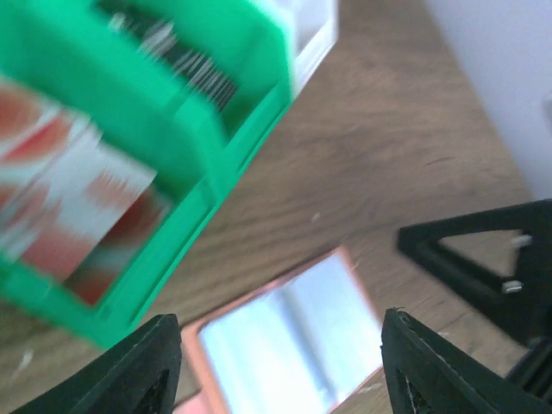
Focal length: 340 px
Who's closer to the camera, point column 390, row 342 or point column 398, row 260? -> point column 390, row 342
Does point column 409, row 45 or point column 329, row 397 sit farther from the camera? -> point column 409, row 45
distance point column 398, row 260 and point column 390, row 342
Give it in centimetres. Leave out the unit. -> 26.4
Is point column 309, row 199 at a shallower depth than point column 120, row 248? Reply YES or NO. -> NO
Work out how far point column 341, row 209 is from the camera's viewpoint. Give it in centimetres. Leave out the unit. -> 32.9
